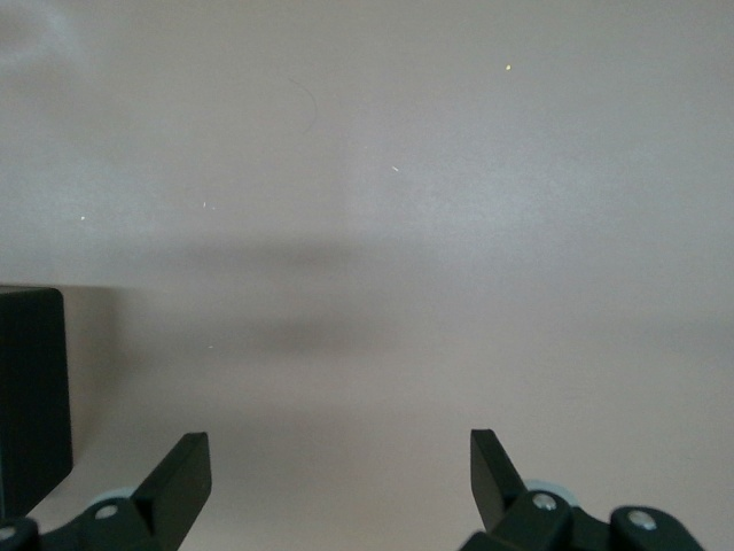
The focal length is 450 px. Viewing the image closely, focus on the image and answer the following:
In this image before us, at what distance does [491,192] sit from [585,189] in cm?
9.5

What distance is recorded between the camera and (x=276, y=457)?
19.84 inches

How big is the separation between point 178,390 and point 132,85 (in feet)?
1.10

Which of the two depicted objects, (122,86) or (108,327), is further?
(108,327)

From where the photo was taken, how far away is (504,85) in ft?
1.46

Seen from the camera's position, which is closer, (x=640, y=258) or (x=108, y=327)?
(x=640, y=258)

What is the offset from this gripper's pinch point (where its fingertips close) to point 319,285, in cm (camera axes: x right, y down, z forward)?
(-4.3, -5.1, 31.4)

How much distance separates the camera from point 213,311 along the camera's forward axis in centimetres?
48.8

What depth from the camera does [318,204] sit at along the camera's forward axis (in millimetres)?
467

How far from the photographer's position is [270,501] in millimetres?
511

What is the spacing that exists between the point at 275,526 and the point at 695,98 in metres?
0.64

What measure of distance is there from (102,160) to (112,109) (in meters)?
0.05

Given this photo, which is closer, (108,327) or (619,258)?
(619,258)

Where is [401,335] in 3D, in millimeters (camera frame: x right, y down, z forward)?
(35, 63, 479)

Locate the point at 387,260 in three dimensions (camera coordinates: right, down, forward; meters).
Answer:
(0.018, -0.018, 0.471)

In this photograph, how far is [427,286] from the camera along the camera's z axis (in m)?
0.47

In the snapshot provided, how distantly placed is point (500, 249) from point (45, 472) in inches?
21.15

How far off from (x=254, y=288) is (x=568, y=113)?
1.222 feet

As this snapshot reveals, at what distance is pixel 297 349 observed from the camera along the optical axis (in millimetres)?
488

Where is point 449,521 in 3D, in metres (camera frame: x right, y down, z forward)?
(0.090, 0.278, 0.502)

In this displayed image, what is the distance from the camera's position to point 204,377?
0.50m

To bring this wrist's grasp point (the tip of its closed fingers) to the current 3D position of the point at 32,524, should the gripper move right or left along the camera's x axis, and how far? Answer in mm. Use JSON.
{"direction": "left", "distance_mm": 66}

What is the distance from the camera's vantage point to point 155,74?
18.16 inches

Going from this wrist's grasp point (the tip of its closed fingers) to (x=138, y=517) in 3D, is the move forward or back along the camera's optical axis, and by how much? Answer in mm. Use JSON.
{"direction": "back", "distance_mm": 61}

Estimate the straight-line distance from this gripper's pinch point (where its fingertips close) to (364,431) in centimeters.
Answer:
34.9
